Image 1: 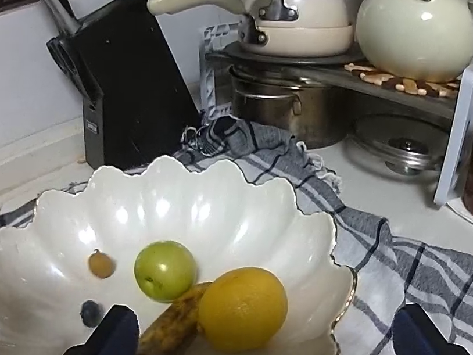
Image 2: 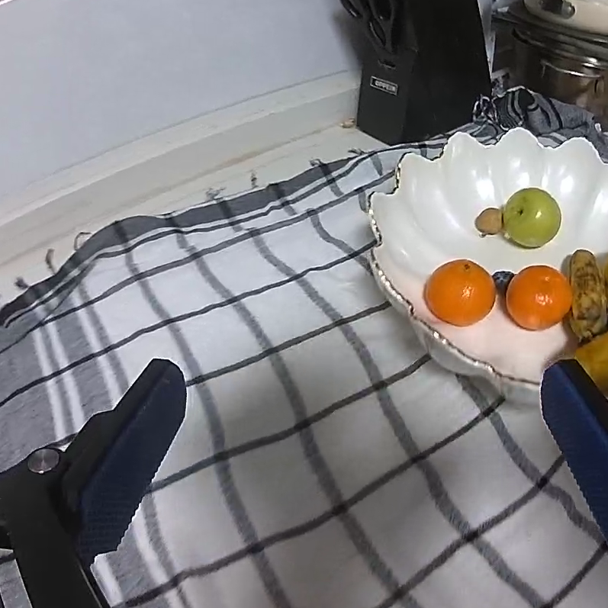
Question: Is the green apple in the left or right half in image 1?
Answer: left

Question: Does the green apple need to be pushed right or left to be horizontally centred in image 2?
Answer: left

